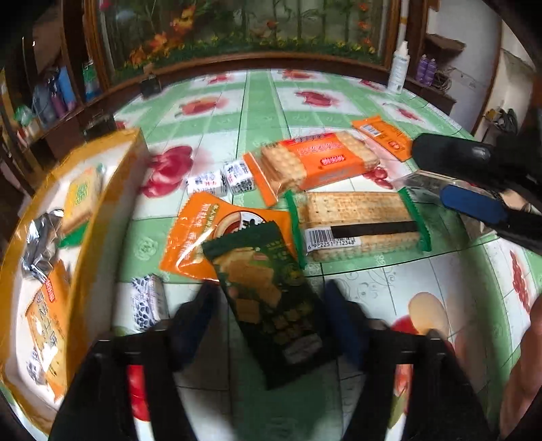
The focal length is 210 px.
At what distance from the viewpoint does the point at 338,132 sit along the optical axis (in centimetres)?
20.0

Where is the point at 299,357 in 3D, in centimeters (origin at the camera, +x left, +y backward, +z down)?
(-1.6, -9.2, 6.6)

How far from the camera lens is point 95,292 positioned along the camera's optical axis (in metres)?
0.093

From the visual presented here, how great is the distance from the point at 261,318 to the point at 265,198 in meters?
0.091

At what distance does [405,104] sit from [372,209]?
0.459 m

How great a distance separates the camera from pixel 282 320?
0.333 ft

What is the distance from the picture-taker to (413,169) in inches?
7.97

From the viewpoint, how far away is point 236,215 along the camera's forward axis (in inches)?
5.41

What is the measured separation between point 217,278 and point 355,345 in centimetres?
7.9

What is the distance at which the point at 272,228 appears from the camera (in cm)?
13.3

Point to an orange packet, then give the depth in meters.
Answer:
[209,230], 0.131 meters

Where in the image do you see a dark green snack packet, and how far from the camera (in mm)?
(271,302), 106 mm

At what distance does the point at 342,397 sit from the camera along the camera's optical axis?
8.4 cm

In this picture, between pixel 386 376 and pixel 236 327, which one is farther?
pixel 236 327

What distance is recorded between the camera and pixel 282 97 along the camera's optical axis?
0.318m

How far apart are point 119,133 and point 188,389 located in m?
0.255

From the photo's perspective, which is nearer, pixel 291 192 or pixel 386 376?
pixel 386 376

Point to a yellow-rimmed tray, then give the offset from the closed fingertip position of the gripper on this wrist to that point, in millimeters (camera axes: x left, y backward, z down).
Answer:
(101, 203), offset (118, 20, -52)

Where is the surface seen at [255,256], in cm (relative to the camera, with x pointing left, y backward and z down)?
(0.8, -12.0, 1.6)

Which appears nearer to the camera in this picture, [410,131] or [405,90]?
[410,131]
